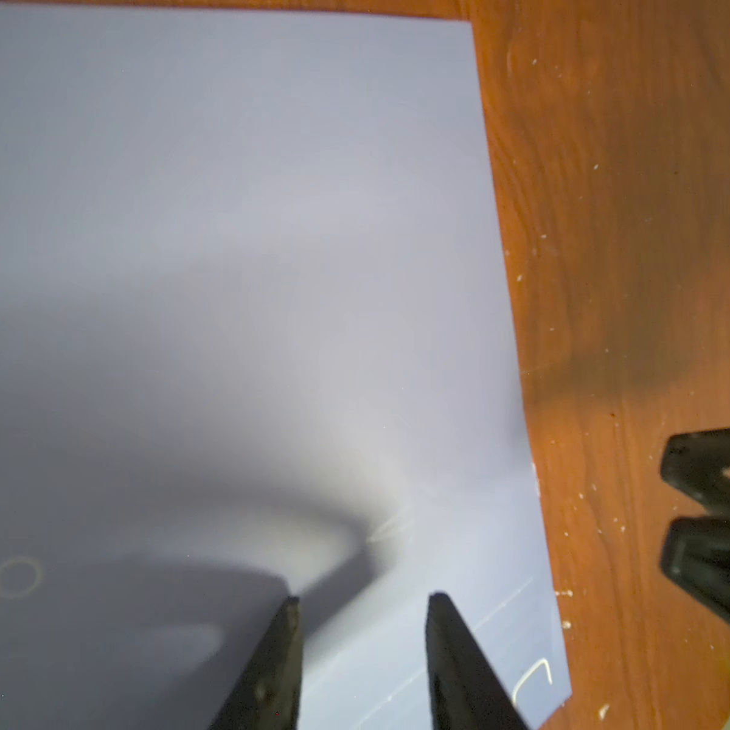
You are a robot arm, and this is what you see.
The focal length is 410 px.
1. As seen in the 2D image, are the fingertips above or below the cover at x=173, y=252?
below
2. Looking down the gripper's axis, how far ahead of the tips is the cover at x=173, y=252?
21 millimeters
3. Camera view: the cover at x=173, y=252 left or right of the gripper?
left
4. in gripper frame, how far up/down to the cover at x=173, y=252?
up: 71 millimeters
